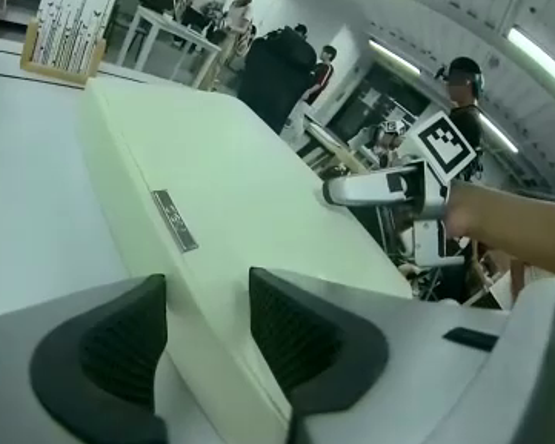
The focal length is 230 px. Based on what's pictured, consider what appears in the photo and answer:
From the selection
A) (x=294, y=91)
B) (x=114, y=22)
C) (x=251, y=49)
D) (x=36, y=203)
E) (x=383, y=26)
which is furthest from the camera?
(x=383, y=26)

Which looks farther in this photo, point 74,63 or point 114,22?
point 114,22

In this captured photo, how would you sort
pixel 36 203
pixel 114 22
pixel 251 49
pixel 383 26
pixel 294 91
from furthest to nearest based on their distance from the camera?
pixel 383 26 > pixel 114 22 > pixel 294 91 > pixel 251 49 > pixel 36 203

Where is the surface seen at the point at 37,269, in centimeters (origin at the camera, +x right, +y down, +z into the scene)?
(-12.9, 3.7, 8.9)

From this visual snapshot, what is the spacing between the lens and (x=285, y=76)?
1193 mm

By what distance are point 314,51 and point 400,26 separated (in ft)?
12.276

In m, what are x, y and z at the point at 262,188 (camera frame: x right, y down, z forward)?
(-0.012, -0.028, 0.194)

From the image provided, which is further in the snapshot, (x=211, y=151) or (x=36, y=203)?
(x=211, y=151)

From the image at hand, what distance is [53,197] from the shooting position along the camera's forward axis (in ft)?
0.371

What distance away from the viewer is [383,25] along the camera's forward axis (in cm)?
353.8

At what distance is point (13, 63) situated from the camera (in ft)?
0.373

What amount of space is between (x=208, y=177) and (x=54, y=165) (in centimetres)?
12.8

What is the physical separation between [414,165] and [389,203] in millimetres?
48

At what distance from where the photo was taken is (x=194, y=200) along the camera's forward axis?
132 millimetres

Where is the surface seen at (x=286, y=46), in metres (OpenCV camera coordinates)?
(0.109, -0.934, 1.067)

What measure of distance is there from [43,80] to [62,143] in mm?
125

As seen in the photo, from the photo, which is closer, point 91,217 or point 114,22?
point 91,217

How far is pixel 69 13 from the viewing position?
0.412ft

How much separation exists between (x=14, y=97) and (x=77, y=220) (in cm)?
16.8

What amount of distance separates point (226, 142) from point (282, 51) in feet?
3.993

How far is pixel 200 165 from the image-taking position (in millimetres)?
156

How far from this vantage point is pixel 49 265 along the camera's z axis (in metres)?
0.096

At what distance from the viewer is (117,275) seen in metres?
0.126
